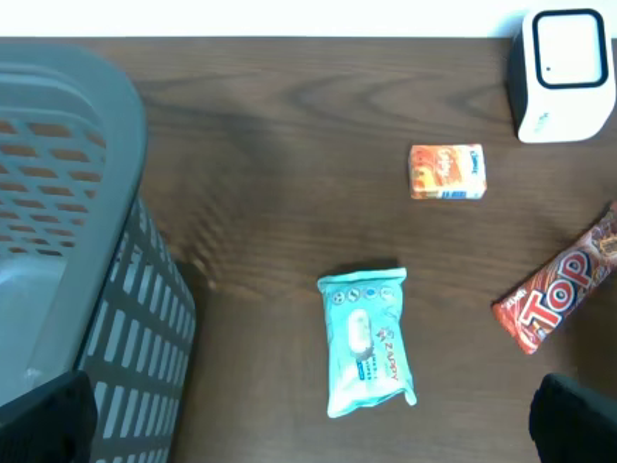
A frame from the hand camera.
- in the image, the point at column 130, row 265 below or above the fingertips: above
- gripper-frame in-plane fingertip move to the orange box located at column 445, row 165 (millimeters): 141 right, 71 down
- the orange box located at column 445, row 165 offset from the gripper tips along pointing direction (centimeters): 39
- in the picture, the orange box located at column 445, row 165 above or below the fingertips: above
